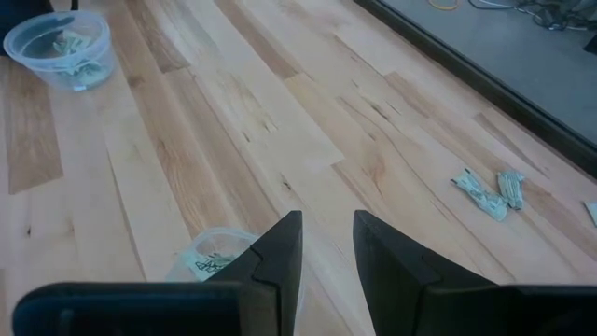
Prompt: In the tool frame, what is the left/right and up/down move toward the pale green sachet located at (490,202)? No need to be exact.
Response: right: 18 cm, then down: 8 cm

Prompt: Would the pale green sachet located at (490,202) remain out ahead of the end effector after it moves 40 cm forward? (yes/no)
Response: no

